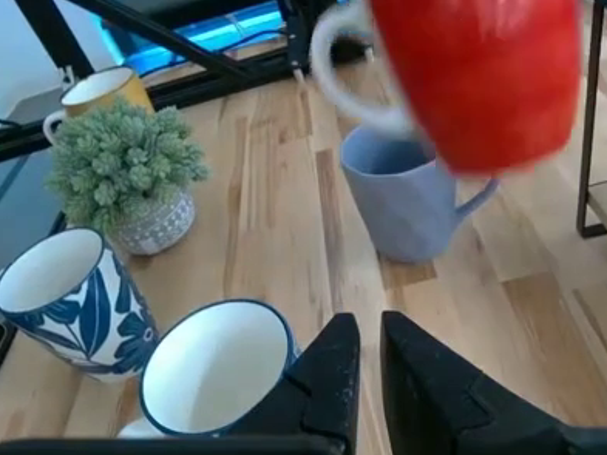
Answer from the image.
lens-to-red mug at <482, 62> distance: 193 mm
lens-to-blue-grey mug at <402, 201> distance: 364 mm
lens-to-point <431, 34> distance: 195 mm
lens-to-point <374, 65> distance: 710 mm
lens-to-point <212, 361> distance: 285 mm
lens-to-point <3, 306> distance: 352 mm
